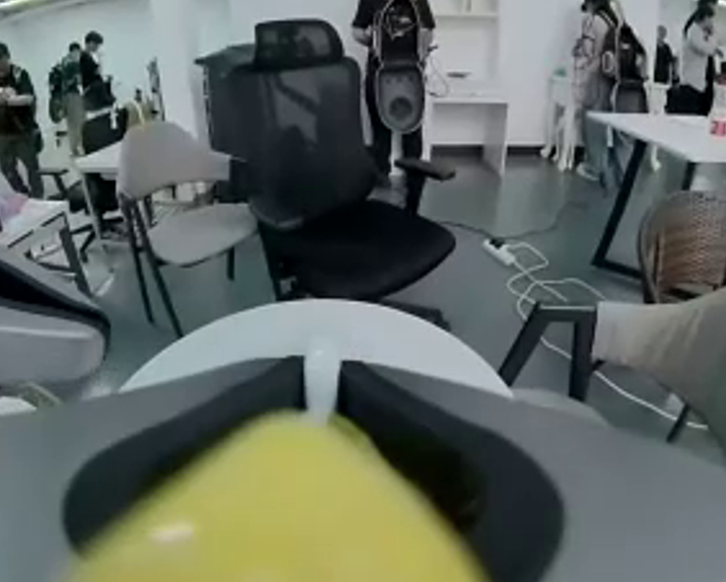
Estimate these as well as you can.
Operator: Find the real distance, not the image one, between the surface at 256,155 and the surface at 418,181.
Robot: Roughly 57 cm.
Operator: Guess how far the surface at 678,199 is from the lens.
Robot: Around 89 cm.
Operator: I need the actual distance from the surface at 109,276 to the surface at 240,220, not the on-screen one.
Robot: Just about 118 cm.
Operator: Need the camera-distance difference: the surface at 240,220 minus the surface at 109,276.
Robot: I'd say -62 cm.
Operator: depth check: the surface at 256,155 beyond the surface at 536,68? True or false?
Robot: False.
